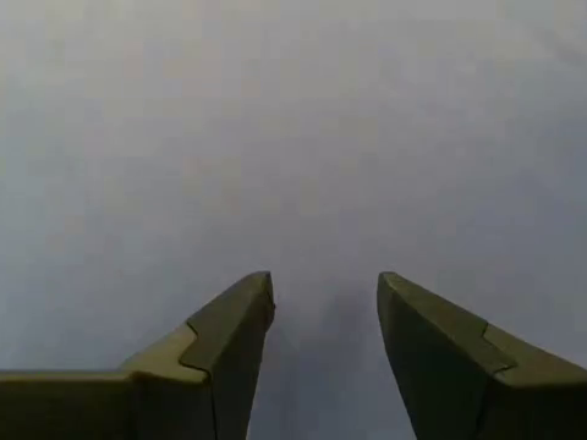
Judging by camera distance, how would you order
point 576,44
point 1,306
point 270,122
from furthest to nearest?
point 576,44, point 270,122, point 1,306

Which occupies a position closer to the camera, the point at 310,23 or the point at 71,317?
the point at 71,317

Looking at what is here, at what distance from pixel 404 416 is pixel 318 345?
35 millimetres

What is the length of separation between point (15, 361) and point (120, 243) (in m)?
0.04

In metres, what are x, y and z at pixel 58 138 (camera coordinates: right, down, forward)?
(-0.072, -0.025, 0.119)

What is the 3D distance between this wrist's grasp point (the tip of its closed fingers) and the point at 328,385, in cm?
3.2

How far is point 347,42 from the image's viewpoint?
149mm

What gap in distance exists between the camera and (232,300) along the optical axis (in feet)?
0.28

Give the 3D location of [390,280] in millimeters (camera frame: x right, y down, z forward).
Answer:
(24, 15, 100)

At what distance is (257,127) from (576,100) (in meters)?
0.14

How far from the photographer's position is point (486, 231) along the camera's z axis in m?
0.14

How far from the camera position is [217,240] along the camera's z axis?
0.12 m

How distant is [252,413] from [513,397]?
0.08 meters

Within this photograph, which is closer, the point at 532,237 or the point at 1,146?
the point at 1,146

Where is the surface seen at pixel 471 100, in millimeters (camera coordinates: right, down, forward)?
(69, -46, 155)

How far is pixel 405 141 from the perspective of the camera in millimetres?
144

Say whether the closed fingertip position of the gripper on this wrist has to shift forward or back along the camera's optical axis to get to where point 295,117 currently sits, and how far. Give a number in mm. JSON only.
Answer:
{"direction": "forward", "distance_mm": 28}

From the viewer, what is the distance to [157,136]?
0.13m

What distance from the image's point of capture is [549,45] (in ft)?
0.56

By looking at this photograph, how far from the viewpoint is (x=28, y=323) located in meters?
0.11

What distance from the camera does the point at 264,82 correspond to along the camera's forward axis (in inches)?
5.43

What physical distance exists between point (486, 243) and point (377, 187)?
1.75 inches

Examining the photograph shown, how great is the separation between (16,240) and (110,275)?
0.093 feet

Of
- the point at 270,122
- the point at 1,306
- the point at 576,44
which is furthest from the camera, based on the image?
the point at 576,44

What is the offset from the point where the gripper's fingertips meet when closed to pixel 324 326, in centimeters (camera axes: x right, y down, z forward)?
(0.2, 1.3, 1.4)

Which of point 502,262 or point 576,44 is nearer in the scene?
point 502,262

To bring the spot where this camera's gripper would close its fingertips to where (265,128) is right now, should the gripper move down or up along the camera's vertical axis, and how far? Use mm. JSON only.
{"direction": "up", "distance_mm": 51}
